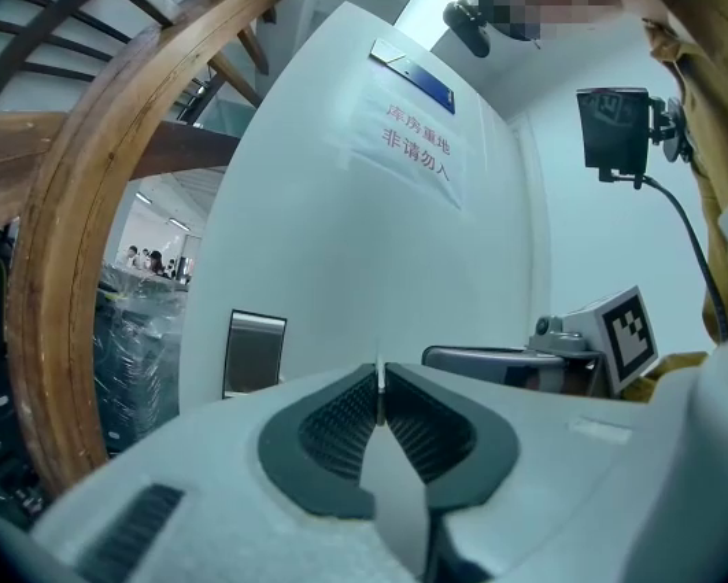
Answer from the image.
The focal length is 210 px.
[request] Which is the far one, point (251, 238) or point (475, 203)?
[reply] Of the pair point (251, 238) and point (475, 203), the one farther out is point (475, 203).
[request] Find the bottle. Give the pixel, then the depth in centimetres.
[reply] No bottle in view, so I can't say.
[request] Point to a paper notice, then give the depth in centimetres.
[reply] (403, 147), 33.4 centimeters
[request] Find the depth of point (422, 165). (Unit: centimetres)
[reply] Along the camera's viewing axis, point (422, 165) is 35.7 centimeters out.
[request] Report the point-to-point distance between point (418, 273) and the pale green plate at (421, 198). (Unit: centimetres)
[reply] This photo doesn't show any pale green plate.
